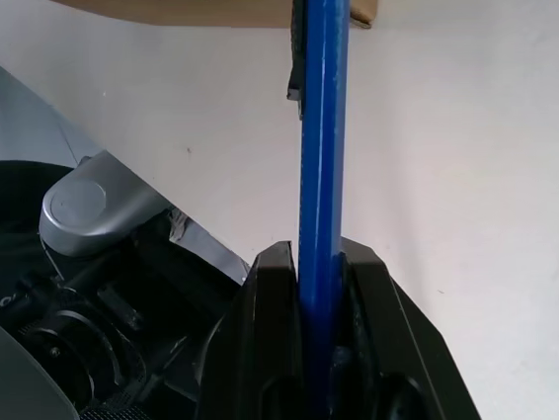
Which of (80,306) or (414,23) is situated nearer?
(414,23)

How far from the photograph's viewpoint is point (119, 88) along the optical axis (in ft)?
0.670

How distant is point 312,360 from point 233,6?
107 millimetres

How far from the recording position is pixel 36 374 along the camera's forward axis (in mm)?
243

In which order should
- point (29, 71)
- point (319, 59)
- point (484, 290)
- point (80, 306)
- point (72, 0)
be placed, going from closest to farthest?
point (319, 59), point (72, 0), point (484, 290), point (29, 71), point (80, 306)

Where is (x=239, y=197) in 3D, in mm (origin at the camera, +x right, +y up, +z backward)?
(-20, 7, -193)

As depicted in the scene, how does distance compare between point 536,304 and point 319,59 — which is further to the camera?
point 536,304

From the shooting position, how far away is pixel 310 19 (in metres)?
0.067

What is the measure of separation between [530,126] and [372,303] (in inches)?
4.31

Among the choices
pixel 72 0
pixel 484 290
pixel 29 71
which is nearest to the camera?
pixel 72 0

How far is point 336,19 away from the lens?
0.067 m

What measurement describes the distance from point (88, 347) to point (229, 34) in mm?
252

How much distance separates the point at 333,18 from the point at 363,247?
4.5cm

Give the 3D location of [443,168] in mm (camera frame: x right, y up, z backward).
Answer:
(65, 17, -151)

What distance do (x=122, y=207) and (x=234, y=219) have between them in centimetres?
23.4

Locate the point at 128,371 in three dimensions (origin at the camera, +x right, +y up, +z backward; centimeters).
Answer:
(-12.0, -12.8, -30.4)

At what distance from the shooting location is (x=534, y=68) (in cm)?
12.7

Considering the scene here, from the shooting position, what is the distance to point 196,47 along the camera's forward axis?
177mm

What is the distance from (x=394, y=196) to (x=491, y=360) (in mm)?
85

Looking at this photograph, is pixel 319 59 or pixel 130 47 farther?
pixel 130 47

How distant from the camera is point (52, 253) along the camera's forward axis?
1.227 ft

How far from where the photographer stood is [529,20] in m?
0.124

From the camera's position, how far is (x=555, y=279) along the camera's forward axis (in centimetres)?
14.6
